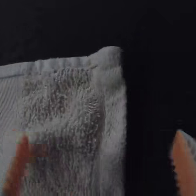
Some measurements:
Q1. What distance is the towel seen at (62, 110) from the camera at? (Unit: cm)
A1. 12.7 centimetres

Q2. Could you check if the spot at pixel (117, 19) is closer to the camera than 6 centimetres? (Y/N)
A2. N

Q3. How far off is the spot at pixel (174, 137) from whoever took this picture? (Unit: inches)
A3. 4.7 inches

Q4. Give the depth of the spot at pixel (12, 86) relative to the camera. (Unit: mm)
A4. 137 millimetres

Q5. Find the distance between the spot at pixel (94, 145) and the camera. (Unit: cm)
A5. 12.0 centimetres

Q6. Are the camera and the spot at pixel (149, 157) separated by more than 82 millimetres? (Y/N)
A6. Y

